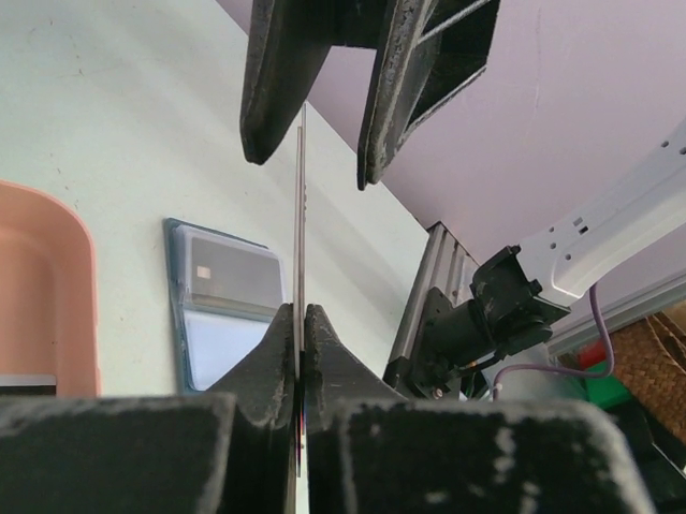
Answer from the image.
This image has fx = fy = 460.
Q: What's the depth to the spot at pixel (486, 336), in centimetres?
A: roughly 50.0 cm
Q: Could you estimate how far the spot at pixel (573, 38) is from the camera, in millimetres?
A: roughly 651 mm
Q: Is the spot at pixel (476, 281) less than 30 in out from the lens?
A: yes
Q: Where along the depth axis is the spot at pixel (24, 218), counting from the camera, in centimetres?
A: roughly 25.3 cm
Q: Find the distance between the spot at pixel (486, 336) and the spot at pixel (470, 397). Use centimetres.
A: roughly 8.8 cm
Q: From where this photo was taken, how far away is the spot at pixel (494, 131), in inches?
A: roughly 28.9 in
